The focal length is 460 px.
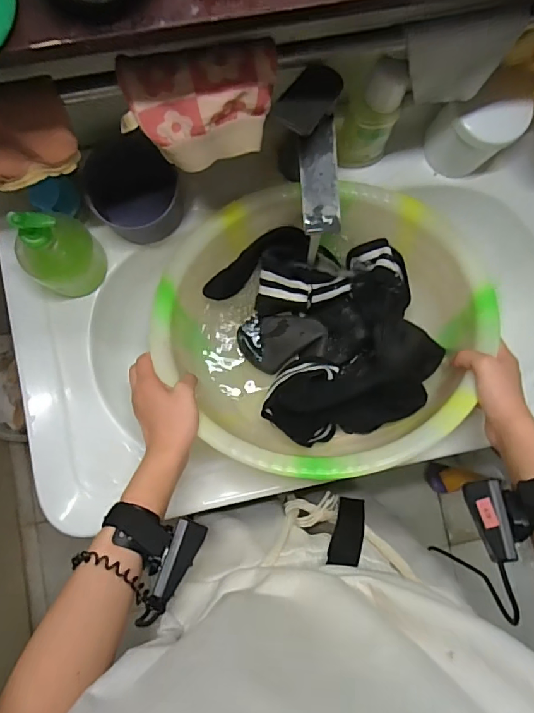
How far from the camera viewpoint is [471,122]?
0.54 meters

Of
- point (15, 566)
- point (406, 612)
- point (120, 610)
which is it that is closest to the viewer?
point (406, 612)

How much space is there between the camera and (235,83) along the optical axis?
0.38m

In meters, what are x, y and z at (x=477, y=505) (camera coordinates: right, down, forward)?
(0.191, 0.136, 0.420)

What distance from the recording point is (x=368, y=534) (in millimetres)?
509

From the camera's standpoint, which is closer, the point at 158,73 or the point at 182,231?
the point at 158,73

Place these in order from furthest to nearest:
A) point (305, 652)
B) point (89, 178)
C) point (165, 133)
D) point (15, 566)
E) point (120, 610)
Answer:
1. point (15, 566)
2. point (89, 178)
3. point (165, 133)
4. point (120, 610)
5. point (305, 652)

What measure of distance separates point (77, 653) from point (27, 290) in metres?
0.43

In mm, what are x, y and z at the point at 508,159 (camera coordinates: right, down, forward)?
(333, -271, 639)

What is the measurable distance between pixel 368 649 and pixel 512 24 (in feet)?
1.66

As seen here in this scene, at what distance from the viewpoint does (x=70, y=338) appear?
59.3 centimetres

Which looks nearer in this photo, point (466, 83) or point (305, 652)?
point (305, 652)

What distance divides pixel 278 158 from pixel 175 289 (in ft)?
0.74

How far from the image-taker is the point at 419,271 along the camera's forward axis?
61.5 centimetres

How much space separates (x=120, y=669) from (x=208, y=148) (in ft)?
1.36

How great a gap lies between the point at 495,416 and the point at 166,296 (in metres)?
0.38

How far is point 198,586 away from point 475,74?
561 millimetres

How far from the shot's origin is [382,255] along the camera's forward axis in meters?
0.62

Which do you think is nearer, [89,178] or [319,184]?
[319,184]

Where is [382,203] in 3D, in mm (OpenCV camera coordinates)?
(149, -197, 597)

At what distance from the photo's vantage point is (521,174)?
639 mm

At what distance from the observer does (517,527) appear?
40.3 centimetres

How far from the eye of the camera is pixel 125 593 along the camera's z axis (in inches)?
14.74
